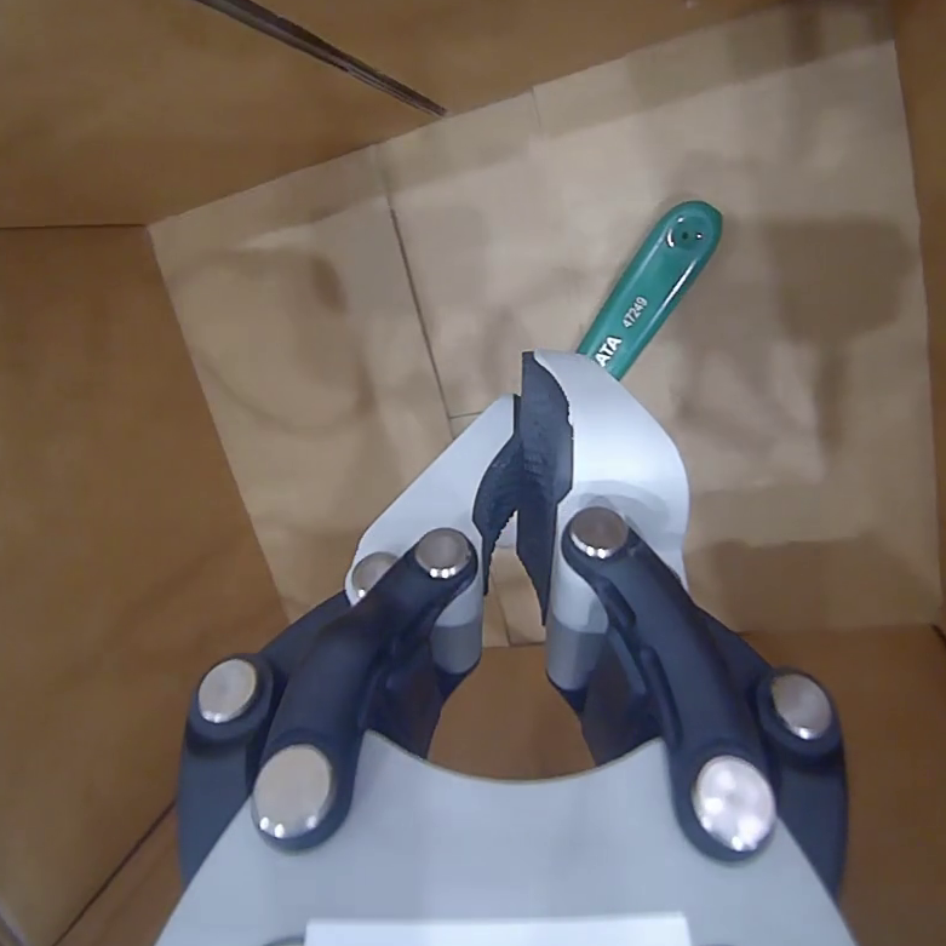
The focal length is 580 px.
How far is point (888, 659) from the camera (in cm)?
20.2
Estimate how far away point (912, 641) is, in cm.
20.8
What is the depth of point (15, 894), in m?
0.159
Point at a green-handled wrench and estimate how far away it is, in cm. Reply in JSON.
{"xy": [652, 282], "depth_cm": 19.3}
